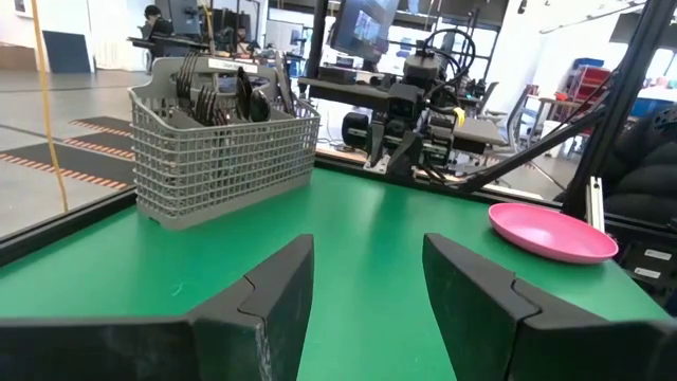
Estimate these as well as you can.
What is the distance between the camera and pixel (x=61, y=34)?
about 465.6 centimetres
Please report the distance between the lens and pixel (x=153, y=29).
about 364.2 centimetres
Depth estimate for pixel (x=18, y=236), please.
about 35.5 centimetres
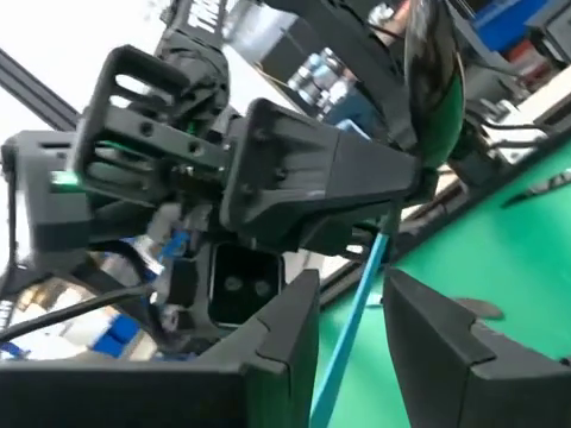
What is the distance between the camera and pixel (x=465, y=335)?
about 6.4 centimetres
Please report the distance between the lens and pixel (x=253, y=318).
about 7.3 centimetres
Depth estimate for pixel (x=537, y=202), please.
about 40.5 centimetres
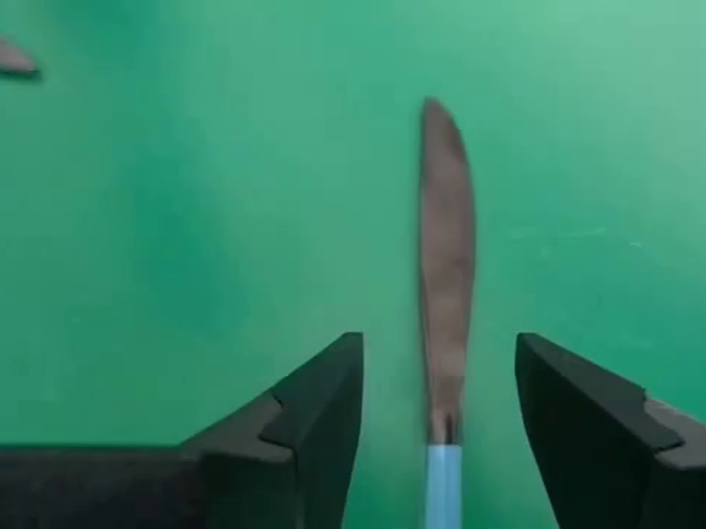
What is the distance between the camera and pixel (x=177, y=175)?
about 17.3 centimetres
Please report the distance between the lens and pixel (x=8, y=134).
about 17.8 centimetres
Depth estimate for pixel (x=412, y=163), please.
about 17.8 centimetres
